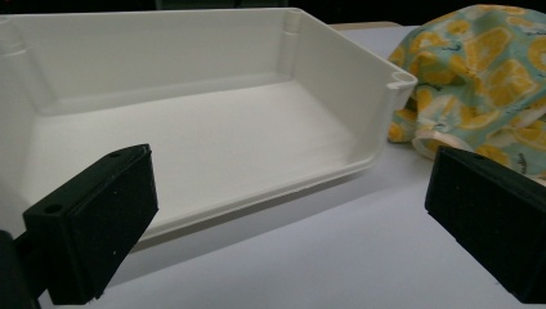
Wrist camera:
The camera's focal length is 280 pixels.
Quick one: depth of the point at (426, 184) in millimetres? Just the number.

244

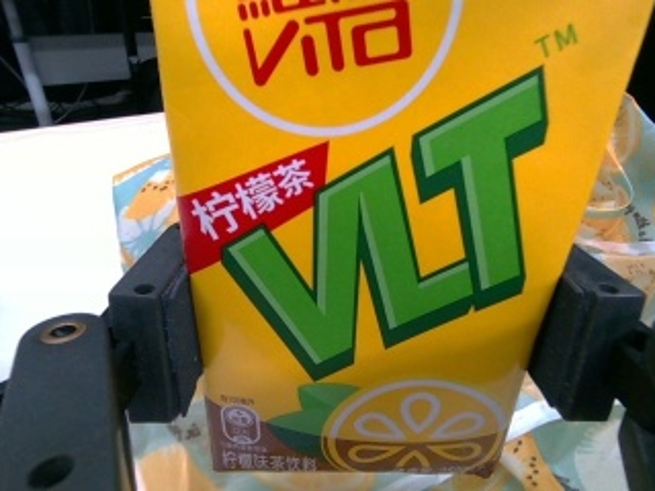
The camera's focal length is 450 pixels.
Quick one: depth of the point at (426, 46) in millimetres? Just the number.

61

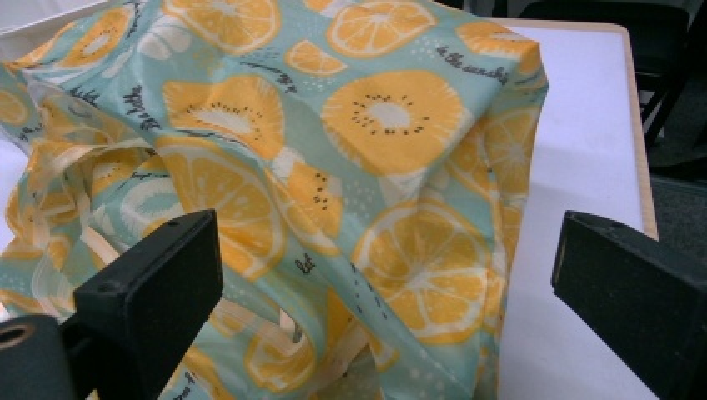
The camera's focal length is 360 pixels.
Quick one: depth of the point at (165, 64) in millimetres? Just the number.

137

